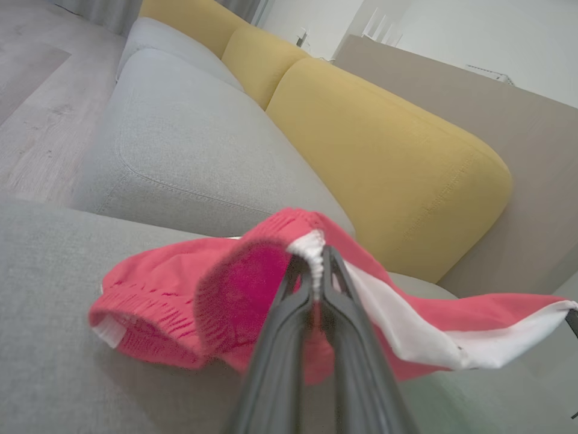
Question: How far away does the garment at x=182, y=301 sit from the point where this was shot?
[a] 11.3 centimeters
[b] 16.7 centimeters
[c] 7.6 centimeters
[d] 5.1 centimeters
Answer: [b] 16.7 centimeters

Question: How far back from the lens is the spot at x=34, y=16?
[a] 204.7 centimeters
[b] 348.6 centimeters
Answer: [a] 204.7 centimeters

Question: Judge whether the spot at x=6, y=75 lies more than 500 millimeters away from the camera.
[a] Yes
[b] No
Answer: [a] Yes

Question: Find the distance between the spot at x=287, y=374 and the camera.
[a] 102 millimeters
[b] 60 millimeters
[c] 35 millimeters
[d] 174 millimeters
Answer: [b] 60 millimeters

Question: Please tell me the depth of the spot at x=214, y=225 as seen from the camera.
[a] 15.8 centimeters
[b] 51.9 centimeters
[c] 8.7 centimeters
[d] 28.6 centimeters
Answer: [b] 51.9 centimeters

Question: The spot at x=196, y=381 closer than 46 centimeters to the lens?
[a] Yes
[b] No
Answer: [a] Yes

